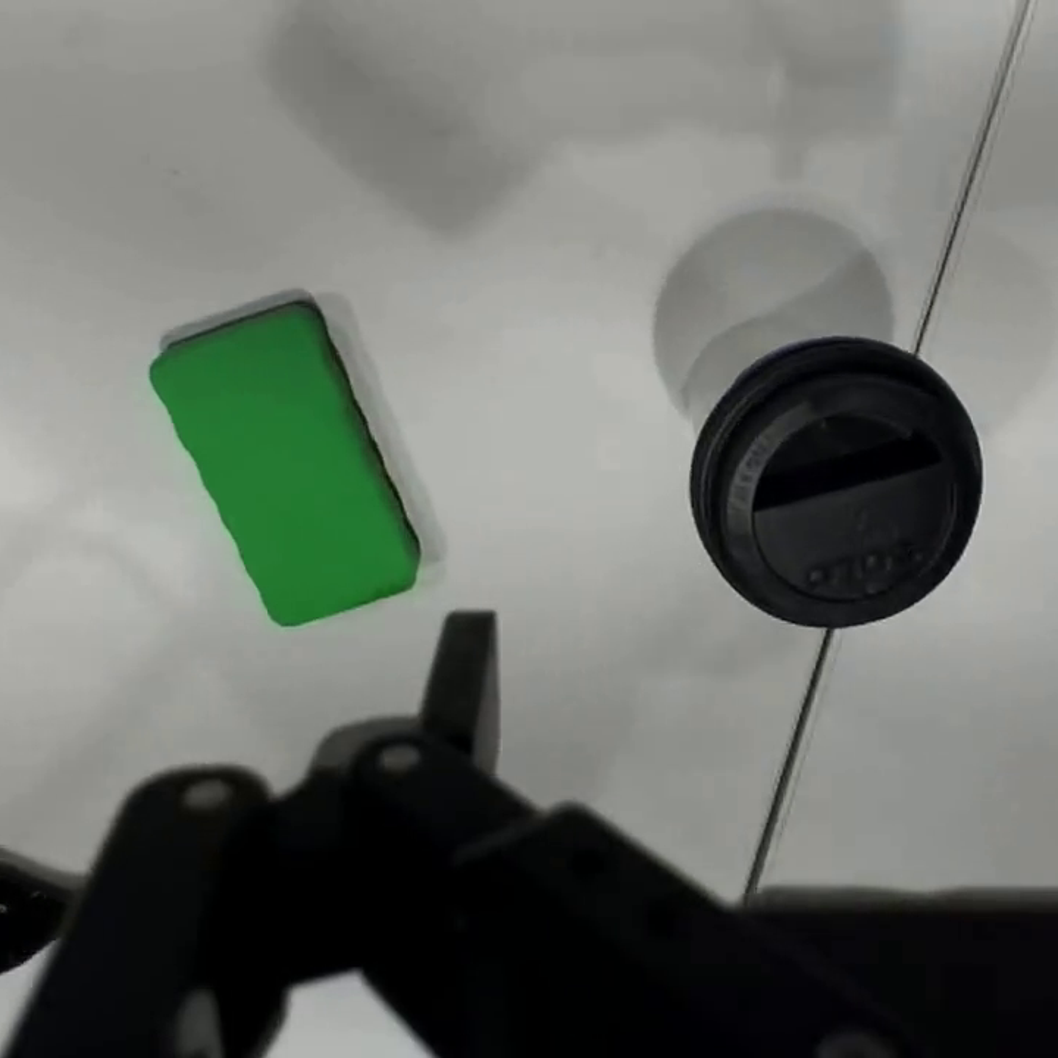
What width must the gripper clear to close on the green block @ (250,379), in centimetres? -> 5.7
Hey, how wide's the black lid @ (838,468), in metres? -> 0.075
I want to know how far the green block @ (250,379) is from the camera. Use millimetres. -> 345
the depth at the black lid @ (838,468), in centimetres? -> 27.9
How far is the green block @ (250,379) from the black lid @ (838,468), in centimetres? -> 18.7
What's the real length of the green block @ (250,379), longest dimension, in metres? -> 0.105
